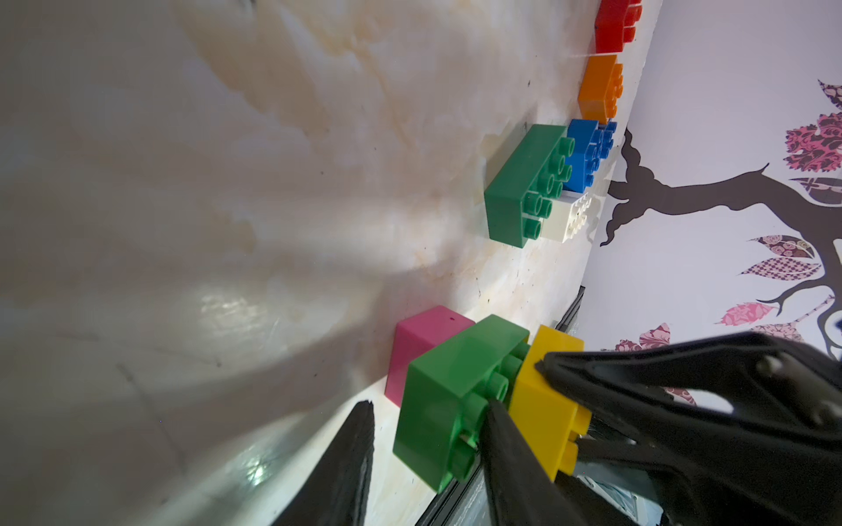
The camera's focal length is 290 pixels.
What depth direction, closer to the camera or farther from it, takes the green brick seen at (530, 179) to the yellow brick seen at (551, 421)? Closer
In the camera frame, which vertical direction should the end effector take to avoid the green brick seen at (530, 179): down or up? Down
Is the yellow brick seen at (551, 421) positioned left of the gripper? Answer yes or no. No
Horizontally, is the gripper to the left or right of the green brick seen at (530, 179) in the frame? Left
